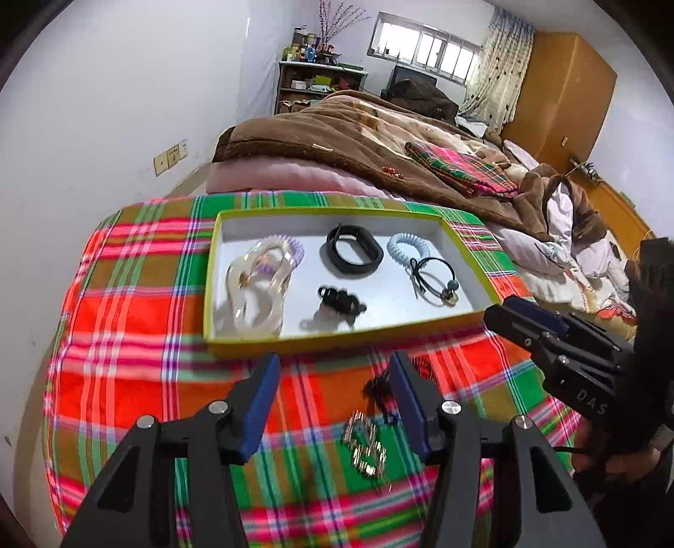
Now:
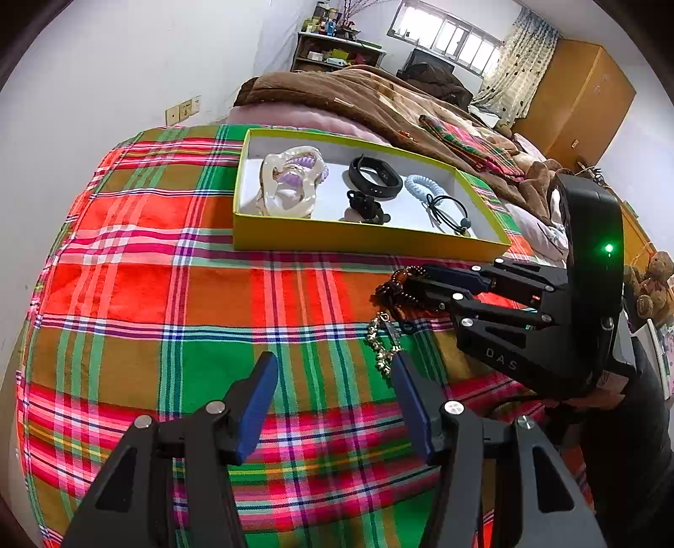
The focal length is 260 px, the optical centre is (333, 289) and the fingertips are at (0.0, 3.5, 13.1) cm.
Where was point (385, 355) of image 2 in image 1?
[360, 451]
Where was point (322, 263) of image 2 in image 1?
[299, 366]
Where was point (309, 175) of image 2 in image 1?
[277, 277]
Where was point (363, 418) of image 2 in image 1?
[341, 506]
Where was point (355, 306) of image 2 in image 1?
[331, 408]
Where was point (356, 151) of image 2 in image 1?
[332, 219]
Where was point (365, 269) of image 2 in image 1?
[341, 367]
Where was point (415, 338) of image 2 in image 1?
[392, 431]
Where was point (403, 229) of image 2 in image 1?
[375, 329]
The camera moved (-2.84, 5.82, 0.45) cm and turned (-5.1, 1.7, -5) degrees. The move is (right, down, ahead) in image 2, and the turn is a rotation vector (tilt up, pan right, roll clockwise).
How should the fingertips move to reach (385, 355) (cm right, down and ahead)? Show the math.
Same point in image 1: (360, 451)
Lens distortion: too large to triangulate
Depth: about 16.0 cm
Right of the camera: about 3.3 cm
Down from the camera: about 4.2 cm
From the fingertips = (right, down, depth) - fingertips = (3.3, 4.2, 16.0) - (0.0, 3.5, 13.1) = (3.3, 0.7, 2.9) cm
Between the fingers? no
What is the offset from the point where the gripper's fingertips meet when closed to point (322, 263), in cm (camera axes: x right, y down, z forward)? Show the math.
Same point in image 1: (299, 366)
Lens distortion: small
Without the rotation = (299, 366) rotated by (5.1, -1.7, 5) degrees = (286, 338)
Shift in y = 338 - 263 = 75 px
Pixels from centre = 338 - 289 = 49 px
Depth = (focal length * move down - pixels from centre * move ahead) / shift = (260 * 5.82 - 49 * 0.45) / 75 = (1513.2 - 22.05) / 75 = 1491.15 / 75 = 19.9 cm
Right of the camera = (x - centre x) * depth / focal length = (322 - 333) * 19.9 / 260 = -0.8 cm
Down from the camera = (y - centre y) * depth / focal length = (263 - 289) * 19.9 / 260 = -2.0 cm
From the fingertips = (right, down, depth) - fingertips = (-0.8, -2.0, 19.9) - (0.0, 3.5, 13.1) = (-0.8, -5.5, 6.8) cm
Between the fingers? no
